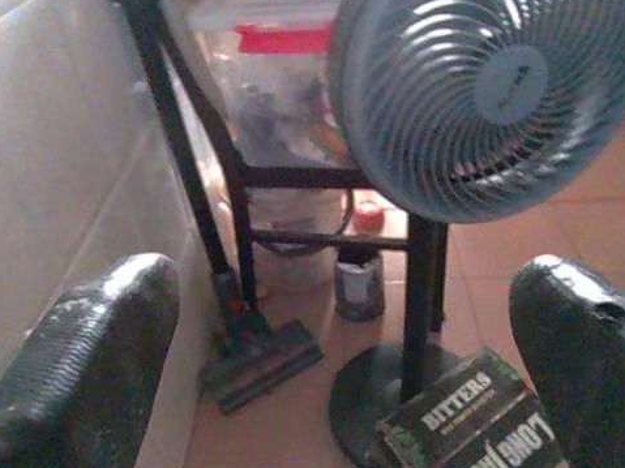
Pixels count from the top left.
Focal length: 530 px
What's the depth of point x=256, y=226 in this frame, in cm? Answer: 96 cm
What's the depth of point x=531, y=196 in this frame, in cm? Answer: 47 cm
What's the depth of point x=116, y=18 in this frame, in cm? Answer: 67 cm
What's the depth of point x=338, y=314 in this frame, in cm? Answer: 107 cm
